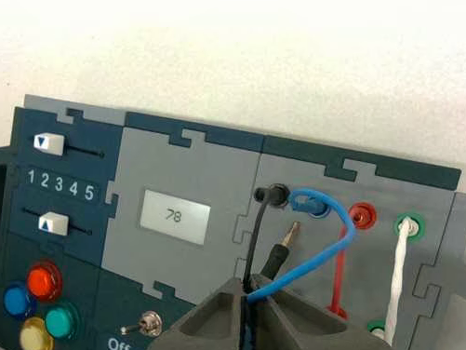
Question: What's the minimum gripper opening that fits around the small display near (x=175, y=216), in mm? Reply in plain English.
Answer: That'd be about 24 mm.

